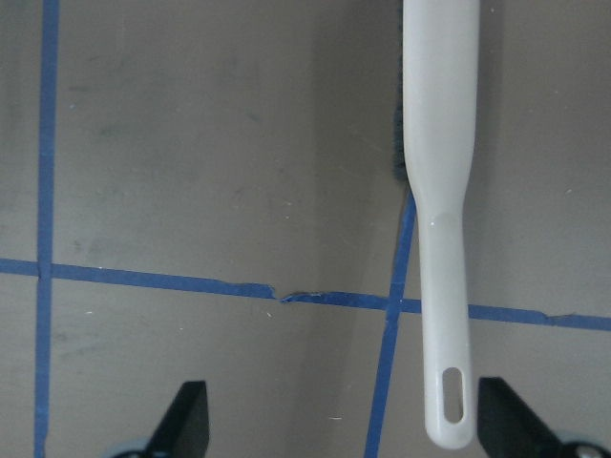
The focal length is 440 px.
<question>If the end effector travels 10 centimetres straight along where it's pointed, does it stop short of the brush handle at (440, 28)? Write 1 for yes and 0 for no.</question>
<answer>0</answer>
<question>Work out how much the end effector should move sideways and vertically to point at the brush handle at (440, 28).</question>
<answer>6 centimetres to the right; 16 centimetres up</answer>
